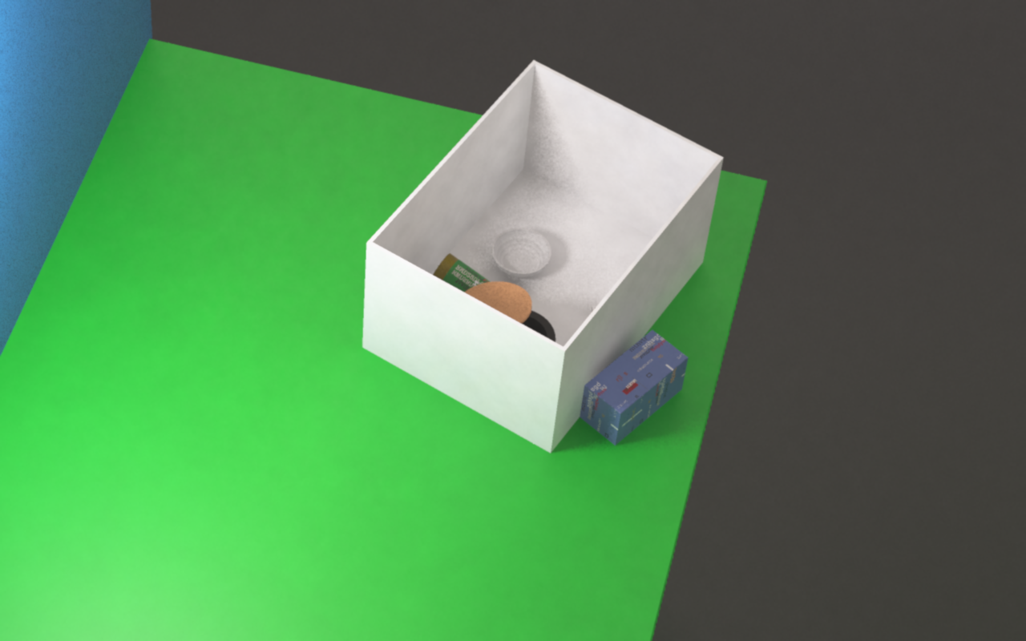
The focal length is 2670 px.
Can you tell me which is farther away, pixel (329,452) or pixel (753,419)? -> Probably pixel (753,419).
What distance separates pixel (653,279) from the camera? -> It's 11.6 ft away.
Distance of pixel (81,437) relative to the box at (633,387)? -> About 2.4 ft.
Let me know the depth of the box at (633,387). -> Close to 11.5 ft.
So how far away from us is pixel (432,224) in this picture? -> It's roughly 11.8 ft from the lens.
